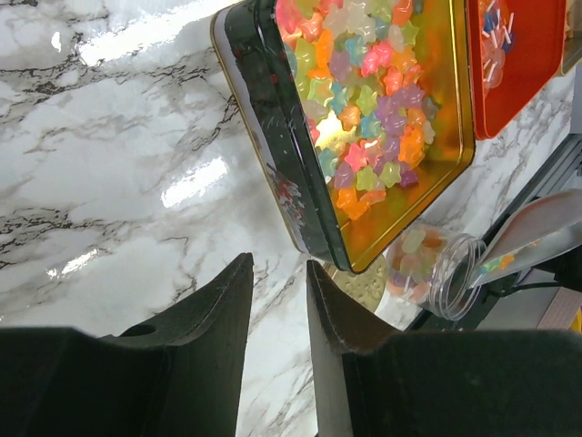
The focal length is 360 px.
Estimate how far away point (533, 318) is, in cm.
77.1
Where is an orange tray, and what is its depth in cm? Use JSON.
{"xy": [534, 59], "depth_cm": 38.7}
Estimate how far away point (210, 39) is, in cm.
19.2
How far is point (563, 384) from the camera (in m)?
0.03
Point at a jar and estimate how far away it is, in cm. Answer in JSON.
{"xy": [431, 259], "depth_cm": 33.0}
